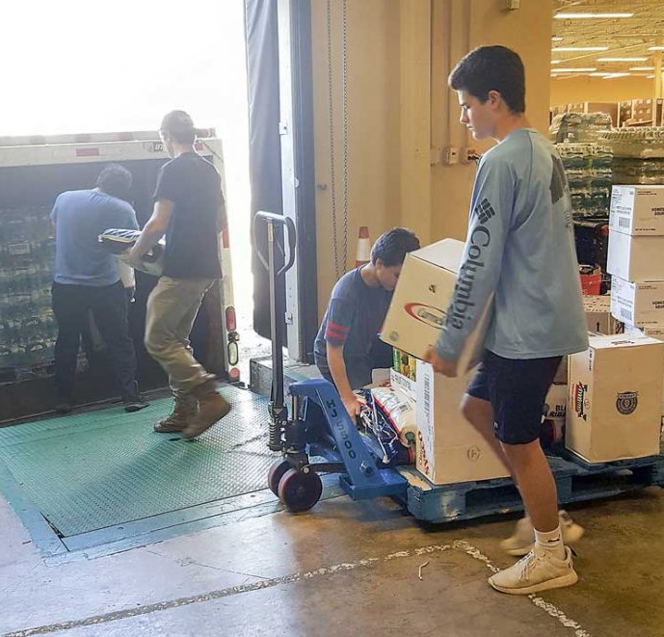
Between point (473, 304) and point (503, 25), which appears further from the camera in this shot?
point (503, 25)

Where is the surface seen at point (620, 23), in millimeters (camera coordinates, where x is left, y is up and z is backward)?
(-5185, 5306, -15191)

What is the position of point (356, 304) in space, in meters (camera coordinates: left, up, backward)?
(-0.10, 0.06, -3.62)

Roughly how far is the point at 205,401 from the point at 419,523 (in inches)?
55.0

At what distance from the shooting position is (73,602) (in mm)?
2863

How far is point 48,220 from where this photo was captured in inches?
214

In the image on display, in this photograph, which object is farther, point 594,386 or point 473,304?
point 594,386

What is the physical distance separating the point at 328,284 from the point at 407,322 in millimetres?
2442

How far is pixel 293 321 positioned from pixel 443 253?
245cm

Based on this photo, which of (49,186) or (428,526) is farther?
(49,186)

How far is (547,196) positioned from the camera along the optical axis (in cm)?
257

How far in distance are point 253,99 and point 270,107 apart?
0.15 meters

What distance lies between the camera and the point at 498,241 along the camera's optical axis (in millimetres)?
2530

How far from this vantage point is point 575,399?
3438 millimetres

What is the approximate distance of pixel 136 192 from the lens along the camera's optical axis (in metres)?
5.69

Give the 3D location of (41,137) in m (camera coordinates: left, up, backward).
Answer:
(1.78, 1.11, -5.20)

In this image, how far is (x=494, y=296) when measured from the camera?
2.69m

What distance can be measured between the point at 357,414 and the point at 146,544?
998 millimetres

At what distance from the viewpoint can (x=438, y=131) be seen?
217 inches

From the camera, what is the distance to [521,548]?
3.06 meters

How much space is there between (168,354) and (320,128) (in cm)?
176

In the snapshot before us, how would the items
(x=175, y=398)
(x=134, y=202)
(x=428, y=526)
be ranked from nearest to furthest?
(x=428, y=526) < (x=175, y=398) < (x=134, y=202)

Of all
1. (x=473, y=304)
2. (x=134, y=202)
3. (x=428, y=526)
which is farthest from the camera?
(x=134, y=202)
